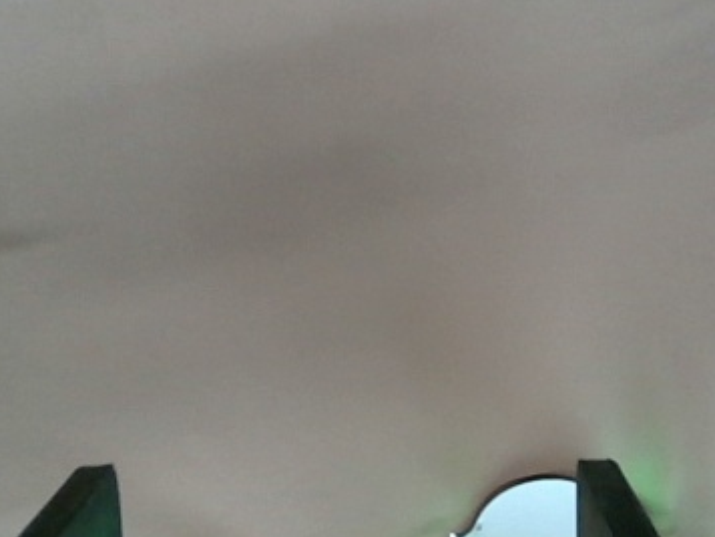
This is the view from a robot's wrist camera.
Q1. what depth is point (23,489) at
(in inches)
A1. 32.7 in

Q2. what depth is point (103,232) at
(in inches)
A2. 27.0 in

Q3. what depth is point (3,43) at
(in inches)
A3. 24.2 in

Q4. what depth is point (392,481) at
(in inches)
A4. 30.8 in

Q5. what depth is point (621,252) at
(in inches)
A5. 25.5 in

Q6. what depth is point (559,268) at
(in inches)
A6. 26.0 in

